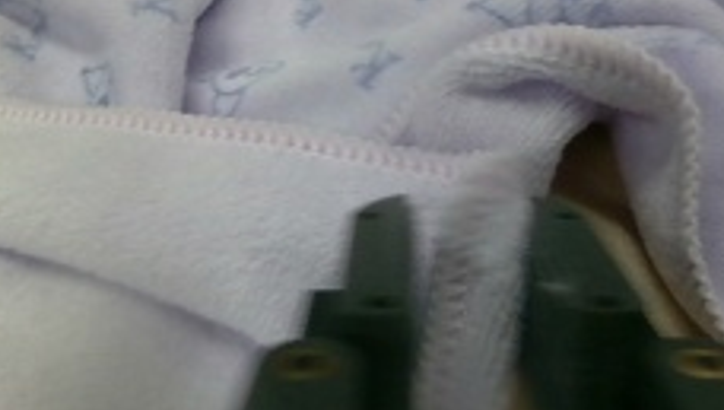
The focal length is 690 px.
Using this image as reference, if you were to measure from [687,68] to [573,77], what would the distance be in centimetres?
2.0

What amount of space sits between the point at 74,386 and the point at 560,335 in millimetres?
85

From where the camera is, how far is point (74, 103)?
0.608 ft

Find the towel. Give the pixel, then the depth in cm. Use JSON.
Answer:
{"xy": [684, 23], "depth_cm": 12.2}

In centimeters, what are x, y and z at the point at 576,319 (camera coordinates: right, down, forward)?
(2.3, 1.2, 7.2)

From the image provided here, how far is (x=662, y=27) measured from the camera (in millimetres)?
122

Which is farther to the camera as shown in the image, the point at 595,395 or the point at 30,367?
the point at 30,367

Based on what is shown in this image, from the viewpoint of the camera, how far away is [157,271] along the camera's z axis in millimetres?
120

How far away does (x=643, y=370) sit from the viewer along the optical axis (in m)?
0.069

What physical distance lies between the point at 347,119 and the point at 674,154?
0.224ft

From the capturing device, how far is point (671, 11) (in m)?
0.123

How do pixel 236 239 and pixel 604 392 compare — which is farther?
pixel 236 239

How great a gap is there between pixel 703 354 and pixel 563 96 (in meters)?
0.059

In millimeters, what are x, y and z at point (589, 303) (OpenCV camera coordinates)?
(25, 11, 73)

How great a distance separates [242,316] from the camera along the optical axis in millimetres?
114

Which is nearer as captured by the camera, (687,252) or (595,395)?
(595,395)

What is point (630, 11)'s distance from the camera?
0.127m

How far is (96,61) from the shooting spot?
0.183m
